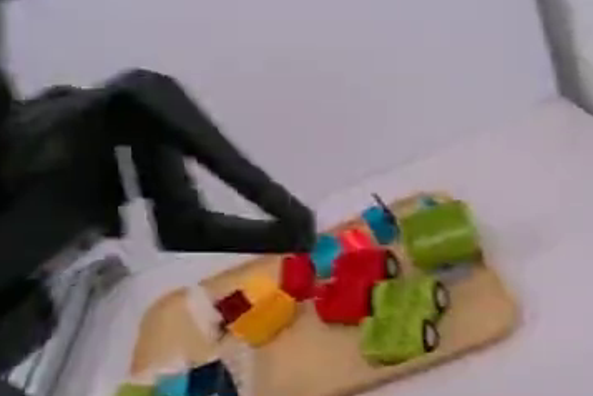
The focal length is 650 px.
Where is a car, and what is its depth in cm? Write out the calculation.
Location: (441, 233)
Endpoints: (404, 244), (475, 226)
Apparent span = sqrt((475 - 404)^2 + (244 - 226)^2) = 73 px
Physical span ≈ 6.6 cm
Distance from the camera = focal length * physical span / apparent span = 650 * 6.6 / 73 = 58.8 cm
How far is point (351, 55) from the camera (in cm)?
79.6
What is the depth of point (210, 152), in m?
0.211
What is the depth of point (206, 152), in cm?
21.2
